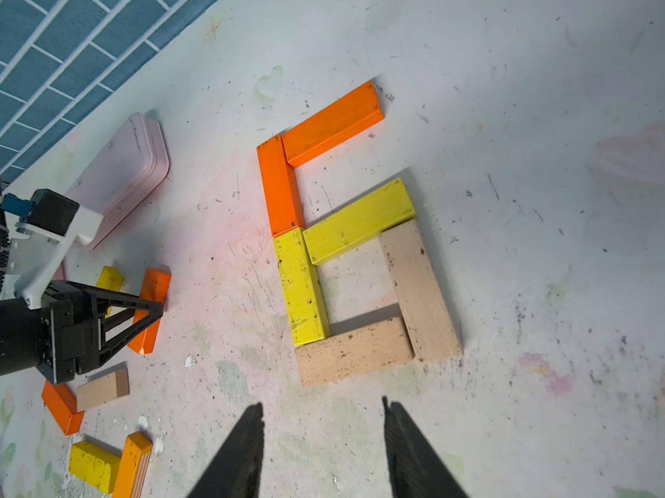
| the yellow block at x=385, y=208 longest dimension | 0.088m |
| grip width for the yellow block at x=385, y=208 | 0.030m |
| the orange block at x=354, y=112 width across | 0.032m |
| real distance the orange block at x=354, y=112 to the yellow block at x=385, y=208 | 0.083m |
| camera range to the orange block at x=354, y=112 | 0.237m |
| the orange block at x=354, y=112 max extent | 0.089m |
